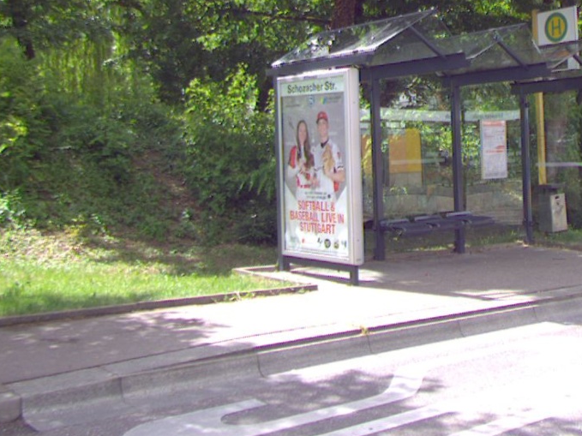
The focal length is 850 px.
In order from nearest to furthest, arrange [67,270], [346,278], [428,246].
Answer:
1. [346,278]
2. [67,270]
3. [428,246]

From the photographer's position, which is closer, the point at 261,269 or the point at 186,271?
the point at 261,269

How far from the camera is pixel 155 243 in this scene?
493 inches

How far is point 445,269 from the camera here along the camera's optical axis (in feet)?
32.8

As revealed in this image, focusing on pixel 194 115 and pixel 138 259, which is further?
pixel 194 115

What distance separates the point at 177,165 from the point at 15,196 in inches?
122

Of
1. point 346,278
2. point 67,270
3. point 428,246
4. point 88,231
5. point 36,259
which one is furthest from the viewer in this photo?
point 428,246

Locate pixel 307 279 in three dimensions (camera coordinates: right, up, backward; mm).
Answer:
(188, -633, -9327)

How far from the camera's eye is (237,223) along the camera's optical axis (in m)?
13.1

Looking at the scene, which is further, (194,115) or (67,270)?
(194,115)

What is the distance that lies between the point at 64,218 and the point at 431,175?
837 cm

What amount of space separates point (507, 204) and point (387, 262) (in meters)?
5.89

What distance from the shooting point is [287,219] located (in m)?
9.88

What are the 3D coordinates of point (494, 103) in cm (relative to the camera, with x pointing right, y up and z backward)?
(611, 331, -2502)

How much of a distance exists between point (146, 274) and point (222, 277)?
2.99 feet

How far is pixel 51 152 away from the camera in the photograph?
13896 mm

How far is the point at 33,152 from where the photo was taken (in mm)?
14005

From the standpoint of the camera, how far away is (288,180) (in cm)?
979

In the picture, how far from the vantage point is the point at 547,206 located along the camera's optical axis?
501 inches

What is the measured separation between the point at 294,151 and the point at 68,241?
3906mm

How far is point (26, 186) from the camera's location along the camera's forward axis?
13020 mm

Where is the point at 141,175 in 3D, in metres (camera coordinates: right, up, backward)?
(-2.42, 0.70, -14.22)

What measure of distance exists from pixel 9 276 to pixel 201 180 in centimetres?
474
